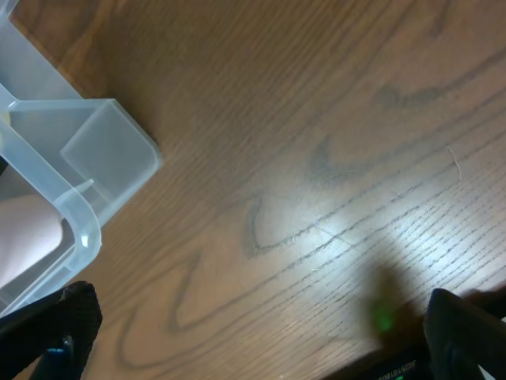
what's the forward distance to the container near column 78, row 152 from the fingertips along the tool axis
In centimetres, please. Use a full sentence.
The along-axis distance from the fingertips to the container near column 78, row 152 works out to 21.7 centimetres.
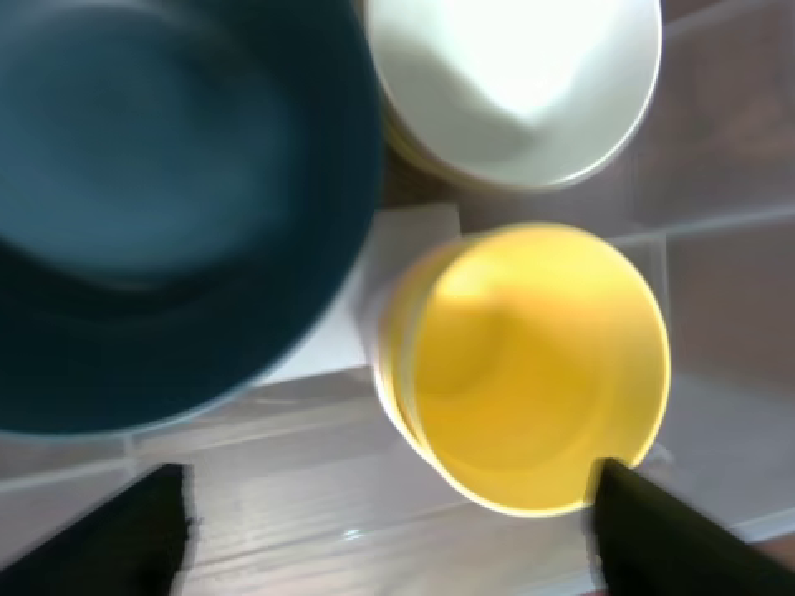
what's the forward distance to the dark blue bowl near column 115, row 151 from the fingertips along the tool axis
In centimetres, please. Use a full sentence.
The along-axis distance from the fingertips to the dark blue bowl near column 115, row 151 works out to 13.3 centimetres.
